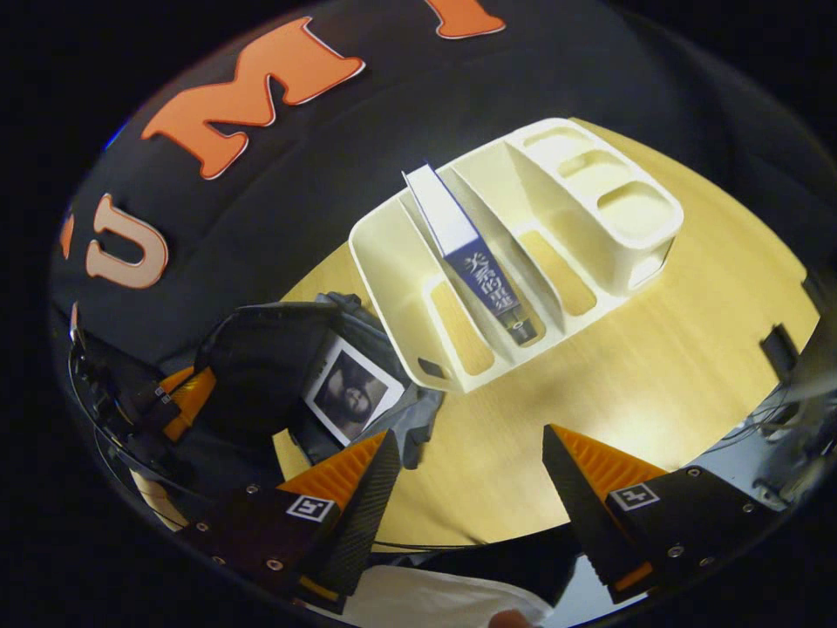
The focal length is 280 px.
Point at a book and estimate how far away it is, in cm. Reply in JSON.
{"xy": [481, 265], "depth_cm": 19.4}
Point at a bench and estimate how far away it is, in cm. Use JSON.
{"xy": [683, 350], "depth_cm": 27.0}
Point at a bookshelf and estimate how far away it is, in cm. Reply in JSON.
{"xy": [386, 262], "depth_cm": 39.1}
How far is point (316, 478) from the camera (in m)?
0.086
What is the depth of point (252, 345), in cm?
27.9
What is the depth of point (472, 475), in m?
0.323
